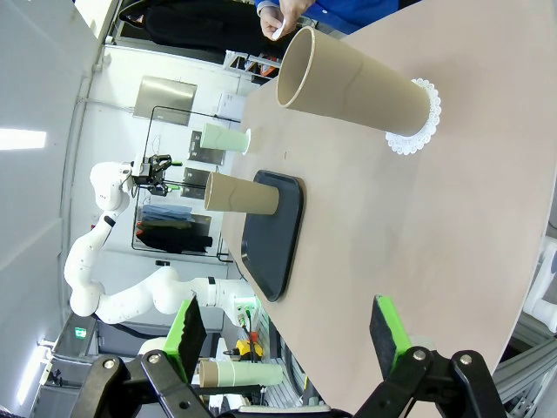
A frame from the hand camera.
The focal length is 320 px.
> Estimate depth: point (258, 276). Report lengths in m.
0.77 m
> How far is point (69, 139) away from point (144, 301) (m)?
3.36 m
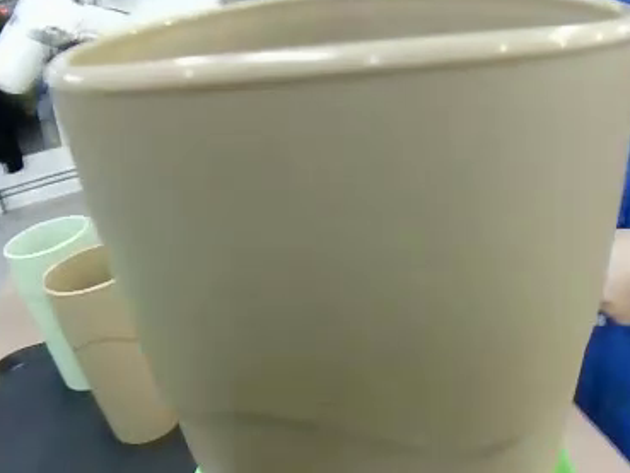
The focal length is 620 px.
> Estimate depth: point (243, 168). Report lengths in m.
0.05 m
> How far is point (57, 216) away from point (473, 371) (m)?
4.09 m
